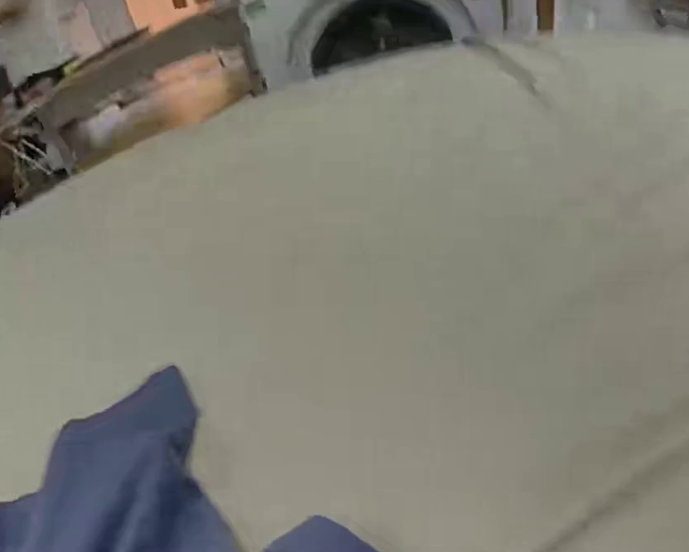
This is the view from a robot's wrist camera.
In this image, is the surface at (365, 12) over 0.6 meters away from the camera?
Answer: yes
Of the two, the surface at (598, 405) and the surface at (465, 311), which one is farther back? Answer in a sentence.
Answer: When the surface at (598, 405) and the surface at (465, 311) are compared by camera distance, the farther is the surface at (465, 311).
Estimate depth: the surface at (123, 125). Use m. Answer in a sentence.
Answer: From where the picture was taken, the surface at (123, 125) is about 1.760 meters away.
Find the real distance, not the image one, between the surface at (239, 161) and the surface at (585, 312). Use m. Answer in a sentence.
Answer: The surface at (239, 161) and the surface at (585, 312) sit about 0.402 meters from each other.
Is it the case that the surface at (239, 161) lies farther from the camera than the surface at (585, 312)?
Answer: yes
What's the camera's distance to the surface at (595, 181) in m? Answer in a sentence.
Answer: The estimated depth of the surface at (595, 181) from the camera is 0.297 meters.
